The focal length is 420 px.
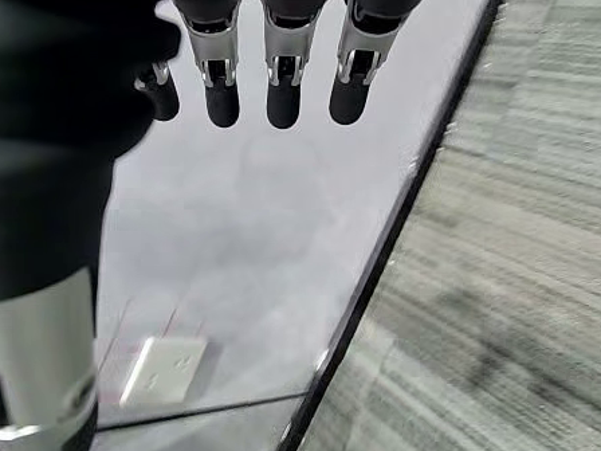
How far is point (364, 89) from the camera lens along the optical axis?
162mm

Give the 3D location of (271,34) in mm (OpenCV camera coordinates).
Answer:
(-10, -64, 140)

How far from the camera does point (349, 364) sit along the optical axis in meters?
0.779

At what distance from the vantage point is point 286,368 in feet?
2.239

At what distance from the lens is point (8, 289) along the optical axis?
2.53 inches

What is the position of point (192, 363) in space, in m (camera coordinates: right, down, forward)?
(-0.135, 0.170, 0.525)

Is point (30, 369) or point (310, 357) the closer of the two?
point (30, 369)

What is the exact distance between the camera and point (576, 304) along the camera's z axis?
623 mm

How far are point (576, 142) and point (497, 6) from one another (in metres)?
0.249

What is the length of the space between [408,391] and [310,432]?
0.663 feet

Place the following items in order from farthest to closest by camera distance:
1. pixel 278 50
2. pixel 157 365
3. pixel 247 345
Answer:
pixel 247 345
pixel 157 365
pixel 278 50

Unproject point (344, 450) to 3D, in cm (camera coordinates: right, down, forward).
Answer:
(6.9, 37.7, 75.2)

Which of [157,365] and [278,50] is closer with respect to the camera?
[278,50]

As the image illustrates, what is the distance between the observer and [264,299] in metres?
0.580

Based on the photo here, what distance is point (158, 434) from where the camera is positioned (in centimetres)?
53.5

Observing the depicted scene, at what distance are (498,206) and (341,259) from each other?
255 millimetres

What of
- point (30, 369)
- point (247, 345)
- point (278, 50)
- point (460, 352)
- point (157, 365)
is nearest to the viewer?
point (30, 369)

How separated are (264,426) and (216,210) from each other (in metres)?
0.423

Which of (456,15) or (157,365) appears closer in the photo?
(157,365)

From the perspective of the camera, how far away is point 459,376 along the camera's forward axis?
0.680 m

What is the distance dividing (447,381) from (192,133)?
0.537 m

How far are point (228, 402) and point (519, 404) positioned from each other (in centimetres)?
39.6

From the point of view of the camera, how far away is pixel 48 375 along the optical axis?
0.075 metres
